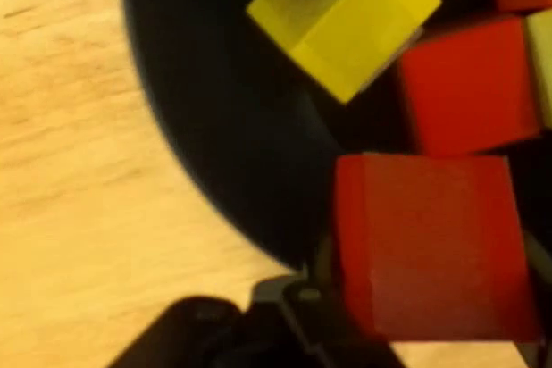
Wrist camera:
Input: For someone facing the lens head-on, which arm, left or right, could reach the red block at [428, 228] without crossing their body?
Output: left
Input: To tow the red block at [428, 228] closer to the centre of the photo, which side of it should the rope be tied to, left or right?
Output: left
